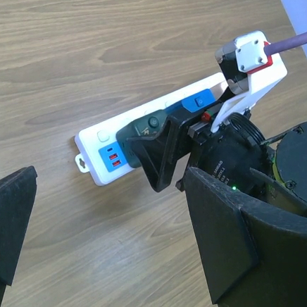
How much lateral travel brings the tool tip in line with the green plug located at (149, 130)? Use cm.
Right by 4.2 cm.
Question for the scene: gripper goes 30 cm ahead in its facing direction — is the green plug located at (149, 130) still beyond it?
No.
